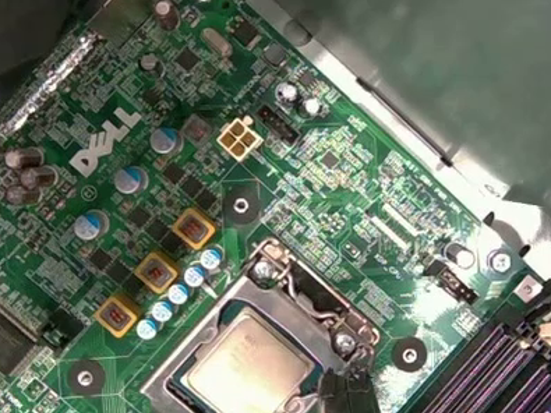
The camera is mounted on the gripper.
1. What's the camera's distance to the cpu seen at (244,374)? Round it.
7 in
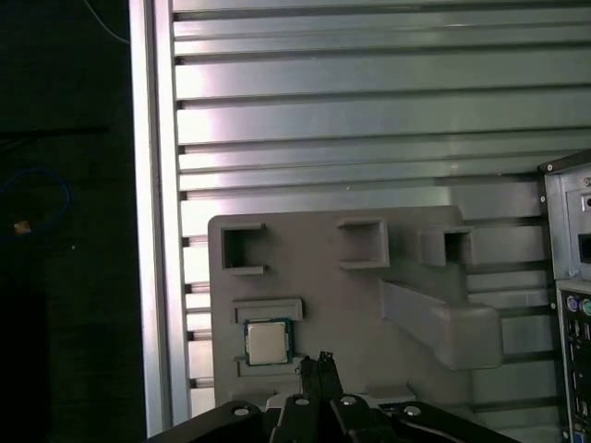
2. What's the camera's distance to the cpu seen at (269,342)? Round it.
11 in
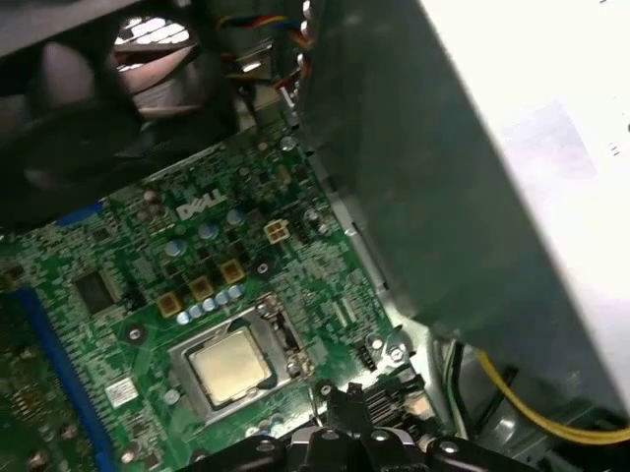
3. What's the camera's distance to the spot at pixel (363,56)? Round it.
5 in
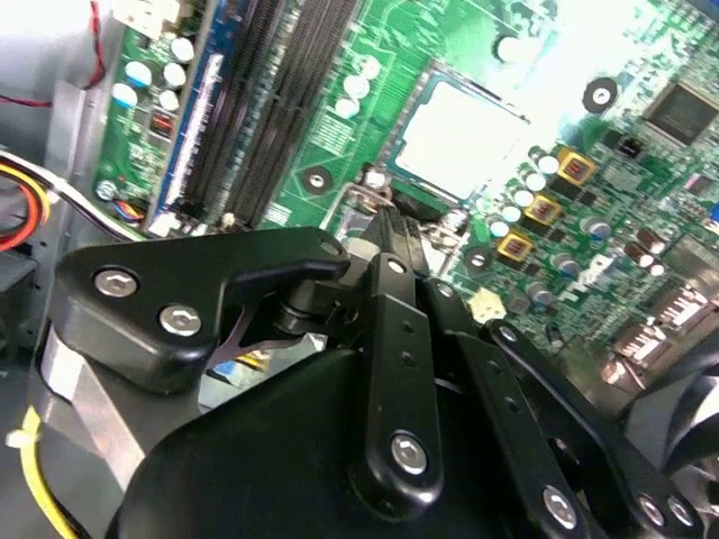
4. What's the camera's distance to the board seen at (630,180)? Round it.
7 in
